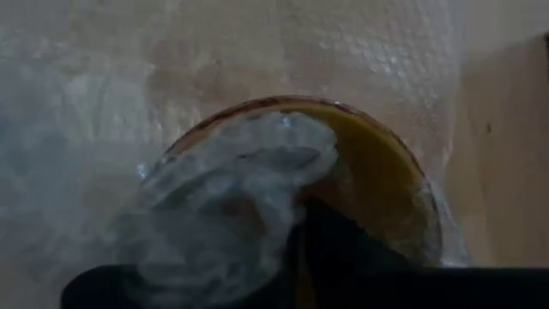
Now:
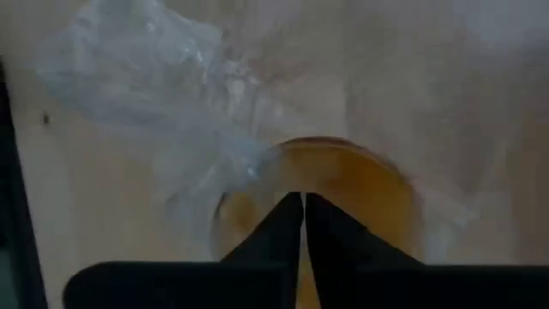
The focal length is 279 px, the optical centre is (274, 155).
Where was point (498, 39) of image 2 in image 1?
[463, 43]
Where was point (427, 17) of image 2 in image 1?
[388, 19]
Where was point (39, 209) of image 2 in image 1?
out of view
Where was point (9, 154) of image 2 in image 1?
out of view
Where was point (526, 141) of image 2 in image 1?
[502, 152]
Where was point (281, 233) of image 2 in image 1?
on the gripper
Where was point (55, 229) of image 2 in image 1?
out of view
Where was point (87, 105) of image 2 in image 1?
out of view
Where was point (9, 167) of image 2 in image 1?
out of view
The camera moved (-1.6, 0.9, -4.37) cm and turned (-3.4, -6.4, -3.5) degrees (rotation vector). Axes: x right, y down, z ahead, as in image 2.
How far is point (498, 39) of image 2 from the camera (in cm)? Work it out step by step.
Same point in image 1: (463, 43)
Lens distortion: small
With the camera's turn undone = (463, 43) rotated by (3.4, 6.4, 3.5) degrees = (527, 26)
Parallax in x = 527 − 498 = 29 px
Pixels from centre = 527 − 274 = 253 px
Depth = (focal length × move right − pixels from centre × move ahead) ÷ parallax = (279 × (-1.6) − 253 × (-4.37)) ÷ 29 = (-446.4 − (-1105.61)) ÷ 29 = 659.21 ÷ 29 = 22.7 cm
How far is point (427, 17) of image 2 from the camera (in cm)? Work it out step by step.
Same point in image 1: (388, 19)
Lens distortion: small
With the camera's turn undone = (388, 19) rotated by (3.4, 6.4, 3.5) degrees = (440, -2)
Parallax in y = -2 − 17 = -19 px
Pixels from centre = -2 − 155 = -157 px
Depth = (focal length × move down − pixels from centre × move ahead) ÷ parallax = (279 × 0.9 − (-157) × (-4.37)) ÷ (-19) = (251.1 − 686.09) ÷ (-19) = -434.99 ÷ (-19) = 22.9 cm
